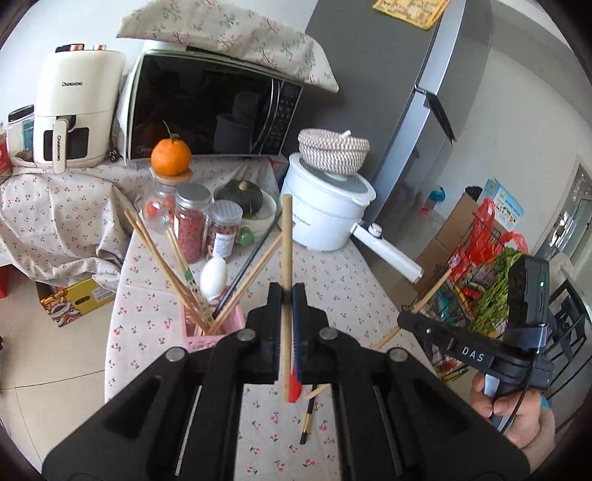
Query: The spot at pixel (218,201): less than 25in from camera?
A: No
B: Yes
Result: B
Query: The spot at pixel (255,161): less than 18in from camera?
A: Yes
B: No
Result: B
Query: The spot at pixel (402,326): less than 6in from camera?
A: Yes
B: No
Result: B
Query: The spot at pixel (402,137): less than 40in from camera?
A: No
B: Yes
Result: B
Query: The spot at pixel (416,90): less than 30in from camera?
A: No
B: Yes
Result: B
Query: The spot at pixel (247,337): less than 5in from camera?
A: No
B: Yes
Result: B
